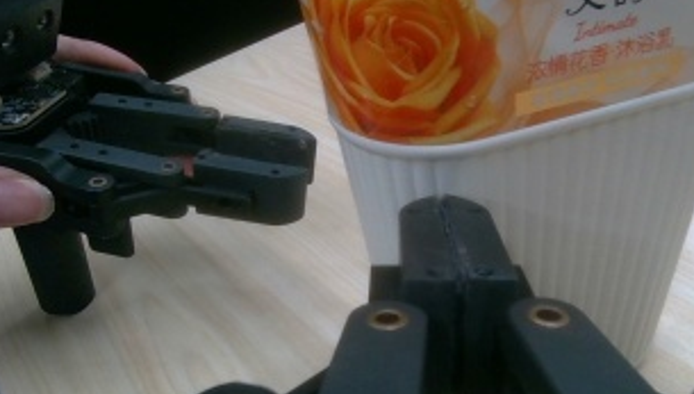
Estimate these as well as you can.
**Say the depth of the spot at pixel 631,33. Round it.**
Its depth is about 10 cm.

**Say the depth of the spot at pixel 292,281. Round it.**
Its depth is about 24 cm.

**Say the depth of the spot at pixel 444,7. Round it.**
Its depth is about 10 cm.

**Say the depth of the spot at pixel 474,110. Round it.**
Its depth is about 11 cm.

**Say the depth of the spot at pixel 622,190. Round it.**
Its depth is about 11 cm.

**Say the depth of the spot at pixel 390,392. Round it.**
Its depth is about 6 cm.

